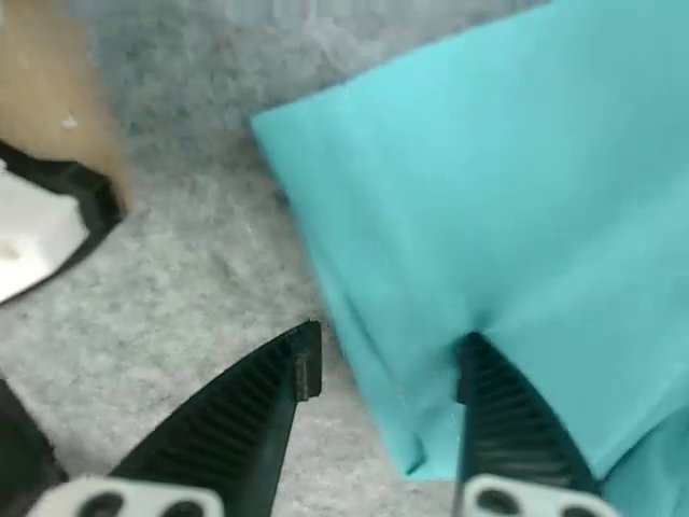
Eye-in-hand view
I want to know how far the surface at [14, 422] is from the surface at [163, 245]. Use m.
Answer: 0.097 m
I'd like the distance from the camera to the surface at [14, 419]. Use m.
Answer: 0.152 m
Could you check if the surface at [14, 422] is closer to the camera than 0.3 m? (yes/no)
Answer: yes
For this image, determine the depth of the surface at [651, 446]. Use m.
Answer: 0.134 m
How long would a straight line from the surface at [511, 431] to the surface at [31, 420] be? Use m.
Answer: 0.150 m
